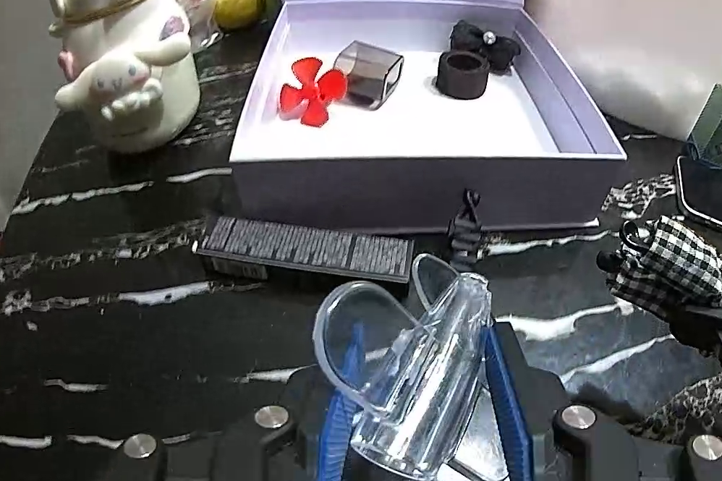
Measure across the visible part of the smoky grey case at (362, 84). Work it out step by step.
Physical size ≈ 5.1 cm
Opposite edges: (355, 106), (375, 46)
Size in pixels = √((375 − 355)² + (106 − 46)²) = 63 px
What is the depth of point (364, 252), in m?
0.229
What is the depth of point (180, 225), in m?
0.252
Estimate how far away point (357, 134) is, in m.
0.318
